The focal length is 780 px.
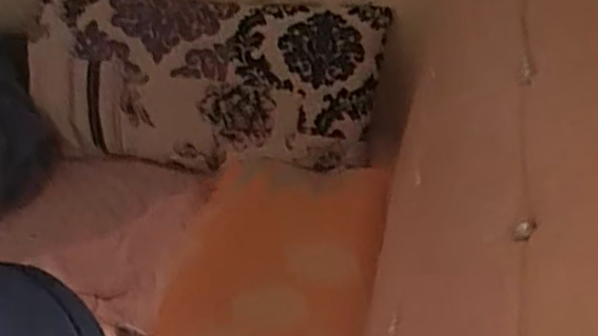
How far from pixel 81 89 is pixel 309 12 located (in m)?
0.418

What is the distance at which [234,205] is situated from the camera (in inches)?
47.73

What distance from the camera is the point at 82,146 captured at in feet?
4.532

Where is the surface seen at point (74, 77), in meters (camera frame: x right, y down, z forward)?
(-0.392, -0.158, 1.364)

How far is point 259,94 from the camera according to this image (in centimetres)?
128.3

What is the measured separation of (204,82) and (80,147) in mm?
274

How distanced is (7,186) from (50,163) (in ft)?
0.309

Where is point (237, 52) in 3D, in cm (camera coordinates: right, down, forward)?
(-10.5, -19.9, 135.2)

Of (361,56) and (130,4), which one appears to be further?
(130,4)

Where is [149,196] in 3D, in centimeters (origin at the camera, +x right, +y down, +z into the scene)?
(-25.8, 4.9, 134.2)

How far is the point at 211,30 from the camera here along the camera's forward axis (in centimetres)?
138.6

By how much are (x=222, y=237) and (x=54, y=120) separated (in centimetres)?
43.7

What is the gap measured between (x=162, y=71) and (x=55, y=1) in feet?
1.059

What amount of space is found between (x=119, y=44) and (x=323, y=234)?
512mm

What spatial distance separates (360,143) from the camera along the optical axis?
1278 mm

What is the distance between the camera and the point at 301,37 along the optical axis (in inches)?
50.63

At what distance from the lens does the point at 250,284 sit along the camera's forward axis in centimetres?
111.8

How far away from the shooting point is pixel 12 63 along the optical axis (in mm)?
1378

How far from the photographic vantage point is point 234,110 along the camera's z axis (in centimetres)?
129.3
